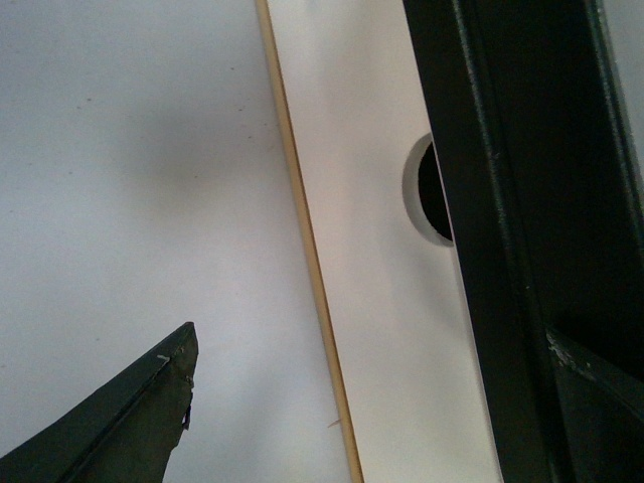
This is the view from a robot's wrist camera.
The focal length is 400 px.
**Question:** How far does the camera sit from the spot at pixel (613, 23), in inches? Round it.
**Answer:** 3 inches

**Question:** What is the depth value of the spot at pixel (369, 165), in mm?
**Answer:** 164 millimetres

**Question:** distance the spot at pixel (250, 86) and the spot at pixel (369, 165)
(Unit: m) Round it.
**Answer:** 0.11 metres

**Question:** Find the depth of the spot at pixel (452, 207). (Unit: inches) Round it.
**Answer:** 4 inches

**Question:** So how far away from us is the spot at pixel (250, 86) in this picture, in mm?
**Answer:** 231 millimetres

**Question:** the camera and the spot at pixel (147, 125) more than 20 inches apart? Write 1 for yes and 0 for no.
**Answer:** 0

